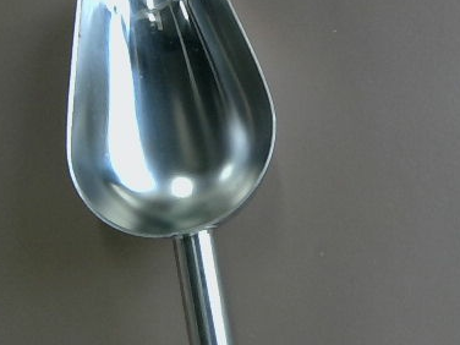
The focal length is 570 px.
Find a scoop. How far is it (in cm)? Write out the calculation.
Position in the image: (170, 143)
Opposite edges: (75, 185), (257, 185)
Apparent span = 257 - 75 = 182 px
Actual span ≈ 8.5 cm
Depth = focal length × actual span / apparent span = 570 × 8.5 / 182 = 26.6 cm
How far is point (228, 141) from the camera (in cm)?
28.3
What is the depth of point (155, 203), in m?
0.28
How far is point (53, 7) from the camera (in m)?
0.32
